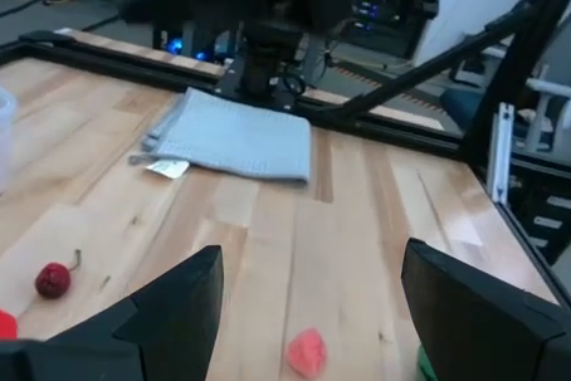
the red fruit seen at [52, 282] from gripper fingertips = 23.9 cm.
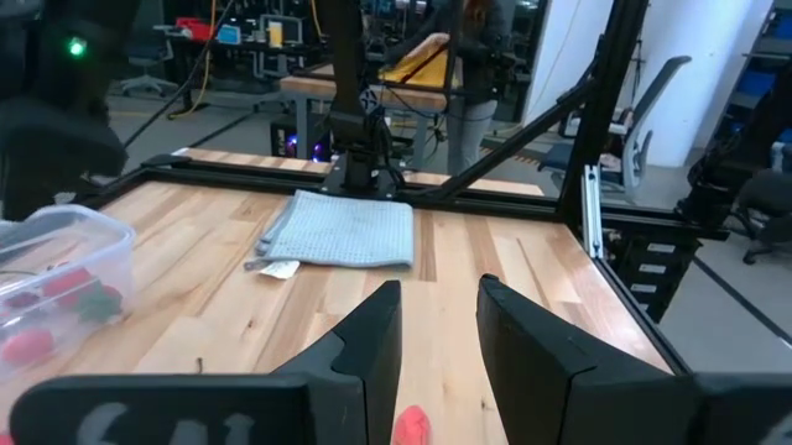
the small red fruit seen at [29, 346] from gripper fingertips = 38.2 cm.
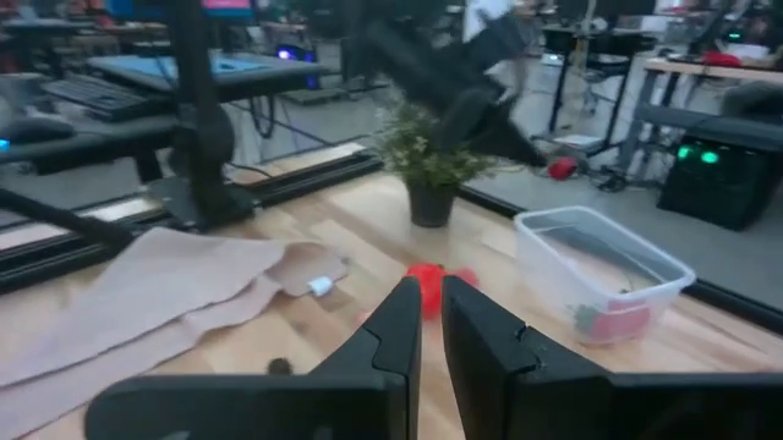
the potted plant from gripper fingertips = 43.7 cm.
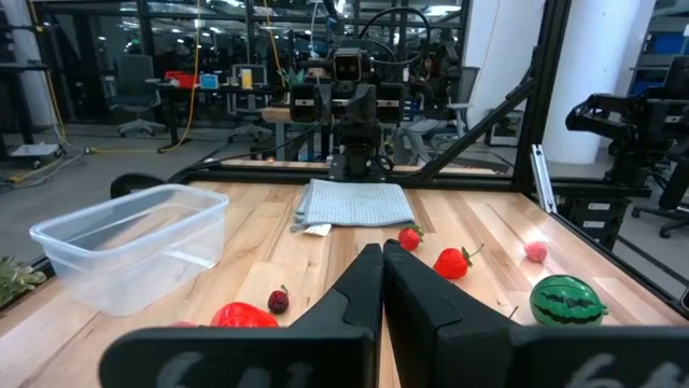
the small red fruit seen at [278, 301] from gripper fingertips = 29.0 cm.
